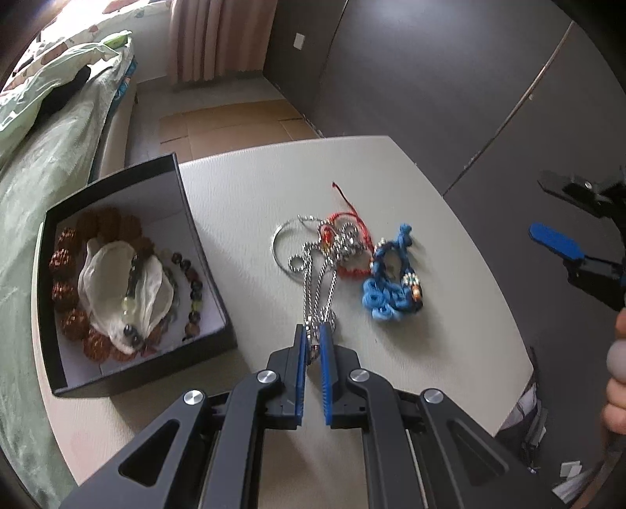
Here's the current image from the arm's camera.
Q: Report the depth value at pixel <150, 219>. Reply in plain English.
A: Its depth is about 150 millimeters.
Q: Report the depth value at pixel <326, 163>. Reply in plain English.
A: Its depth is about 231 millimeters.
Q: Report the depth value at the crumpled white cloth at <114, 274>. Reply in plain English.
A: Its depth is about 104 millimeters.
